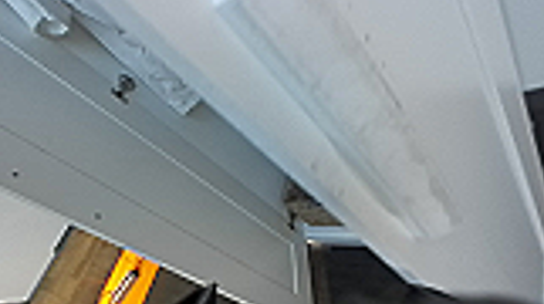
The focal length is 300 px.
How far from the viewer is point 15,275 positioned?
5.617 ft

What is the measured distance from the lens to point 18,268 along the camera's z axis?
1728 mm

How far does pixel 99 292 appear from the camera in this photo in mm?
2181

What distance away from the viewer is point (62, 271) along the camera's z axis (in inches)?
105.65

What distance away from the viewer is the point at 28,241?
5.864 feet

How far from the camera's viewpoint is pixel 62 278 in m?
2.623

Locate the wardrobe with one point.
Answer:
(153, 187)

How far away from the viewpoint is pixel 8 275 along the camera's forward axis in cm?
169.0

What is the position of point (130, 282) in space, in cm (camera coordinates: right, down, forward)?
(-96.5, 88.6, 194.6)

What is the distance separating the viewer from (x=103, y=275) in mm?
2287
